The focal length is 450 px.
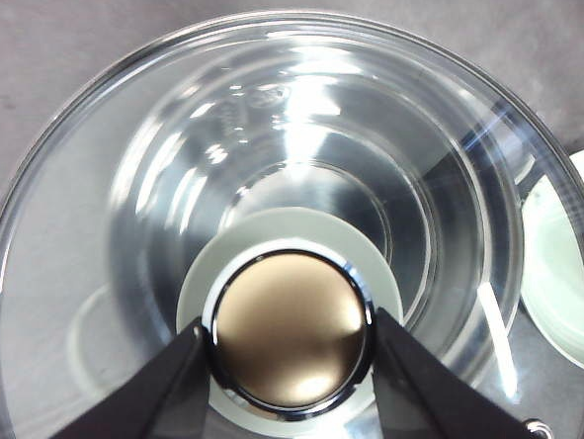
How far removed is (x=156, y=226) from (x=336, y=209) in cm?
15.7

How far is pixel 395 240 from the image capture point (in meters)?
0.334

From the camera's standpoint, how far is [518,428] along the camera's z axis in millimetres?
72

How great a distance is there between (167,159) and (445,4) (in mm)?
332

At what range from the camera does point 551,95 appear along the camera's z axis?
0.426 m

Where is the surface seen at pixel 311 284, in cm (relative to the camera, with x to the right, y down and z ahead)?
(0.5, 1.7, 11.7)

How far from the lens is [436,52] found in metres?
0.177

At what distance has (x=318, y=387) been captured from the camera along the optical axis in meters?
0.116

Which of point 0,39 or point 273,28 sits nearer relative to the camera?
point 273,28

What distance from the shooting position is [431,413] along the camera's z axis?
0.253ft

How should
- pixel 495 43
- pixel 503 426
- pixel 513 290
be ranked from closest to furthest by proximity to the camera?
pixel 503 426
pixel 513 290
pixel 495 43

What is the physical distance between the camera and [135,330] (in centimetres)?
26.1

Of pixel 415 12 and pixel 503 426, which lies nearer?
pixel 503 426

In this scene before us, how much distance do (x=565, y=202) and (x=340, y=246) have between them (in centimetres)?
11.2

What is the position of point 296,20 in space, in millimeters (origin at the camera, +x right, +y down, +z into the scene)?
(2, -77, 174)

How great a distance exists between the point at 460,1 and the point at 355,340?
43.0 cm

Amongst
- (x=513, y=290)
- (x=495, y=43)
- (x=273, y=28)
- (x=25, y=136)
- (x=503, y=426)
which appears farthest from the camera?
(x=495, y=43)

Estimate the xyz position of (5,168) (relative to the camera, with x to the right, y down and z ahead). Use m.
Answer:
(-0.250, -0.044, 0.396)

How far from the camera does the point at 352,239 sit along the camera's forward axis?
0.446ft

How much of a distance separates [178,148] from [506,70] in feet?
1.099

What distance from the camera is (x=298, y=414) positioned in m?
0.116

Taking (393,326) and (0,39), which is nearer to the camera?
(393,326)
